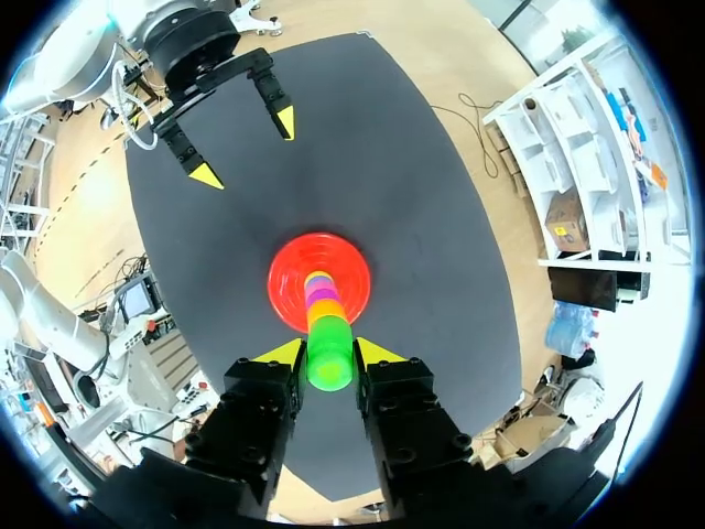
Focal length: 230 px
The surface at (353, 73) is 0.0 inches above the work surface.
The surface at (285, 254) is 0.8 inches above the work surface.
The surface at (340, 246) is 0.8 inches above the work surface.
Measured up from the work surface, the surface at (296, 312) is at 1.0 inches.
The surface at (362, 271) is 0.8 inches above the work surface.
